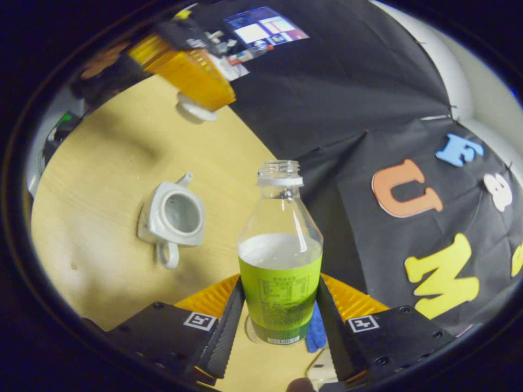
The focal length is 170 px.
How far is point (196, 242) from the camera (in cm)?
15.2
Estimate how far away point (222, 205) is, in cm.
32.8
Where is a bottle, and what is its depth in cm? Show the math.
Pixel: (281, 241)
Endpoints: (238, 252), (322, 252)
Span in the image = 322 - 238 = 84 px
Actual span ~ 5.2 cm
Depth = focal length * actual span / span in the image = 170 * 5.2 / 84 = 10.5 cm
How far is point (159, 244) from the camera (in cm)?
13.8
